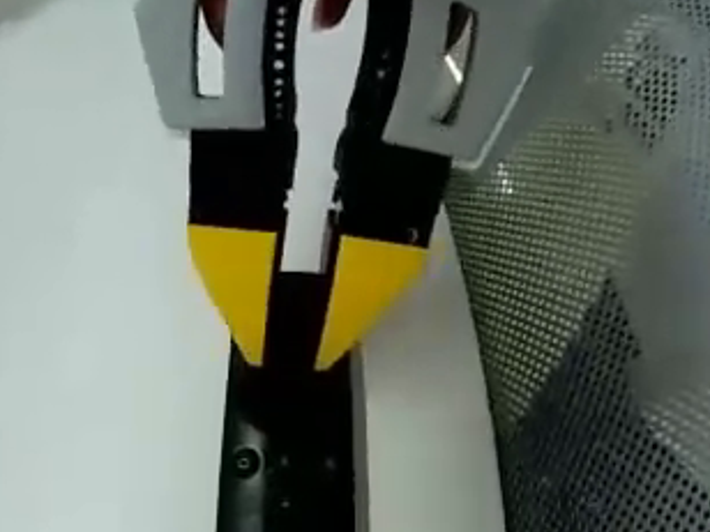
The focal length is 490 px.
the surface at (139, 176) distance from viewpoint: 8.8 inches.
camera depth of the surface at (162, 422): 5.8 inches.
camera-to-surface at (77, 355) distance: 6.3 inches.
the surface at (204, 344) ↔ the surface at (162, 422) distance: 1.3 inches.
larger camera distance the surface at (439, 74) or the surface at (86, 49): The surface at (86, 49).
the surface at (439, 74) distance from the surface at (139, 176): 6.9 inches.
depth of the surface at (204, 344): 6.7 inches.
